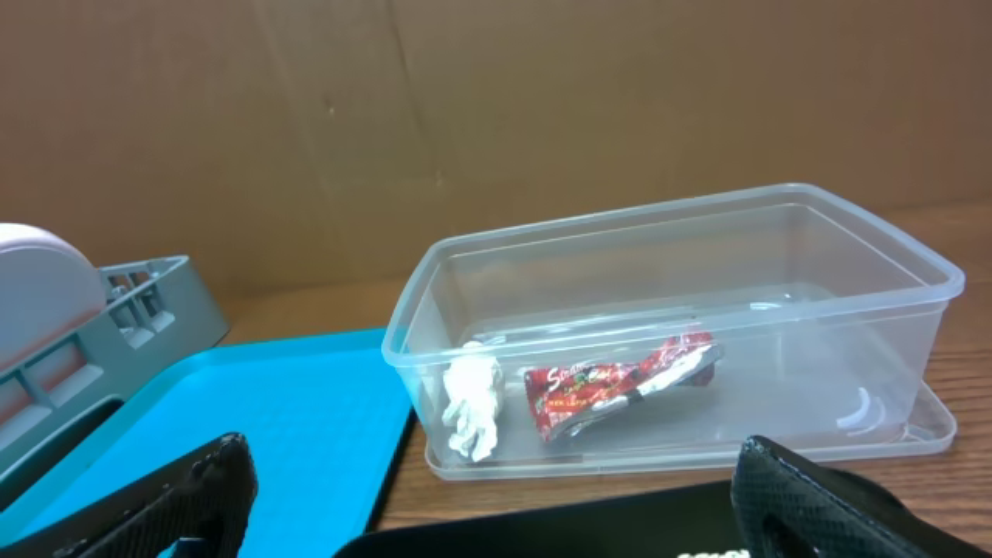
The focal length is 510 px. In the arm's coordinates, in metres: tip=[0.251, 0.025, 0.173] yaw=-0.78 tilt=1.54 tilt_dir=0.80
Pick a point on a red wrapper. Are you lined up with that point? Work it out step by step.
Red wrapper: at (577, 394)
Going straight down, the gripper lands: below the picture
Error right in the picture: about 0.025 m
Error up in the picture: about 0.167 m
Picture right, in the arm's axes = (cos(yaw), sin(yaw)) = (cos(-0.78), sin(-0.78)) = (0.711, -0.703)
Picture up, in the arm's axes = (-sin(yaw), cos(yaw)) = (0.703, 0.711)
Move = error right * picture right + error up * picture up = 0.025 * (0.711, -0.703) + 0.167 * (0.703, 0.711) = (0.135, 0.101) m
New position = tip + move = (0.251, 0.025) + (0.135, 0.101) = (0.386, 0.126) m
Length of the move = sqrt(0.135^2 + 0.101^2) = 0.169 m
Lined up (within 0.02 m)? 0.169 >= 0.02, so no
